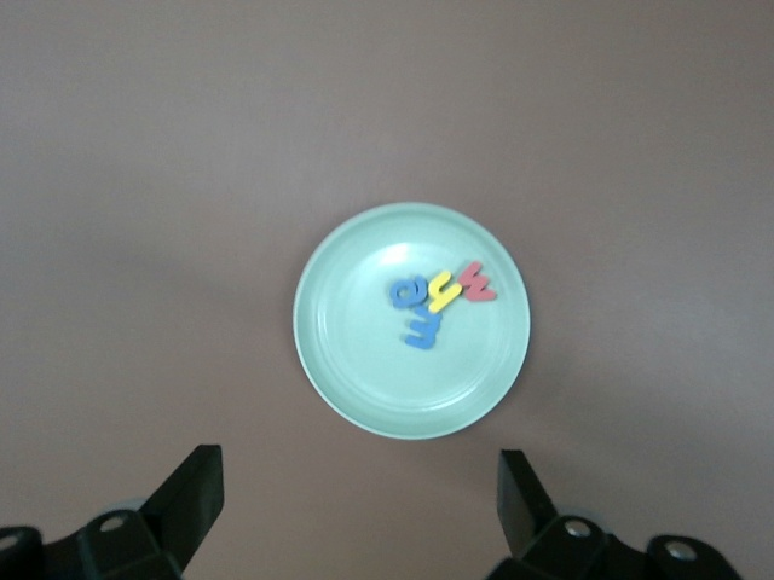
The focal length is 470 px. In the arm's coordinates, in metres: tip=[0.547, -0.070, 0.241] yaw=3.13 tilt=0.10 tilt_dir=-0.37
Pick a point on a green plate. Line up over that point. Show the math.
Green plate: at (396, 389)
Spot straight below the gripper: (407, 350)
Offset right in the picture ≈ -0.012 m
Offset up in the picture ≈ -0.035 m
Picture right, in the arm's axes = (cos(yaw), sin(yaw)) = (cos(3.13), sin(3.13)) = (-1.000, 0.012)
Picture up, in the arm's axes = (-sin(yaw), cos(yaw)) = (-0.012, -1.000)
Move = offset right * picture right + offset up * picture up = -0.012 * (-1.000, 0.012) + (-0.035) * (-0.012, -1.000) = (0.012, 0.035) m
New position = tip + move = (0.547, -0.070) + (0.012, 0.035) = (0.559, -0.035) m
Distance to move = sqrt(0.012^2 + 0.035^2) = 0.037 m
Lined up before moving (within 0.02 m)? 0.037 >= 0.02, so no
